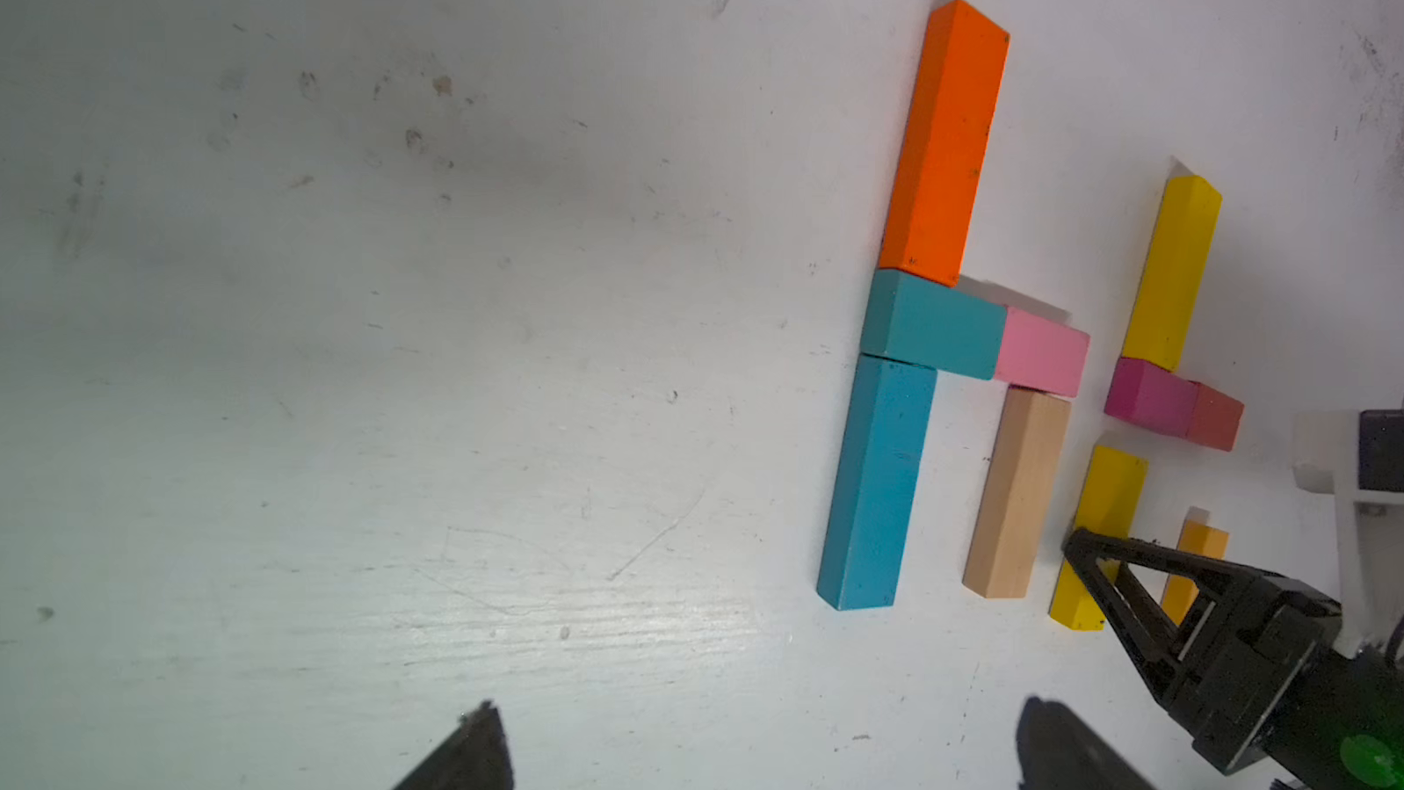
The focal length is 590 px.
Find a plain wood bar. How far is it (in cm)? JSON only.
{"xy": [1016, 493], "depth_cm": 26.3}
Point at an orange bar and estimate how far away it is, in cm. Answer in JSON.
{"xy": [943, 146], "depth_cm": 21.1}
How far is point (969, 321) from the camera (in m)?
0.229
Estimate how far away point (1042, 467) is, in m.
0.267
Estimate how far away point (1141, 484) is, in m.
0.320
